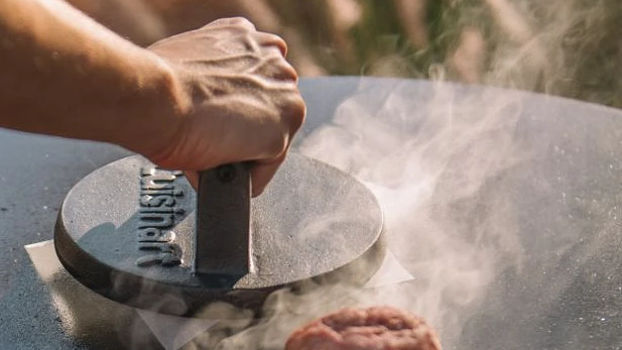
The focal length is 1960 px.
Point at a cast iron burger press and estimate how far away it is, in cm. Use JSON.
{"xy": [215, 233], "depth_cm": 87.0}
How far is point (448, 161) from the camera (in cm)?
101.3
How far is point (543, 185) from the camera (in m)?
0.98
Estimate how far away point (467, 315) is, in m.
0.88
